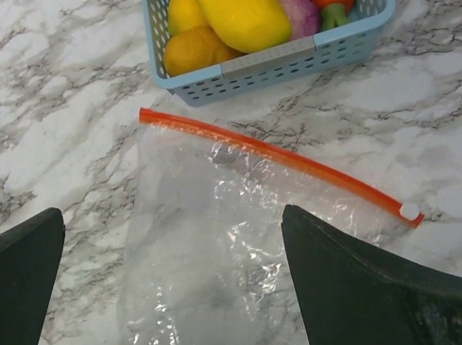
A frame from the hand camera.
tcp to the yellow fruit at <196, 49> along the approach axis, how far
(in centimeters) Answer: ~22.0 cm
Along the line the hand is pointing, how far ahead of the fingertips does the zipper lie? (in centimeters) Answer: ~15.7 cm
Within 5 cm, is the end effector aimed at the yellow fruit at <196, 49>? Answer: no
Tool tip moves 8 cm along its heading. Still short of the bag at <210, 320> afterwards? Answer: no
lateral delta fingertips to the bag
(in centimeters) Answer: right 2.9 cm
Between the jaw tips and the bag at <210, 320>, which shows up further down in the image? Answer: the bag at <210, 320>
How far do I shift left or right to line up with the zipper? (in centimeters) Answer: right 10.3 cm
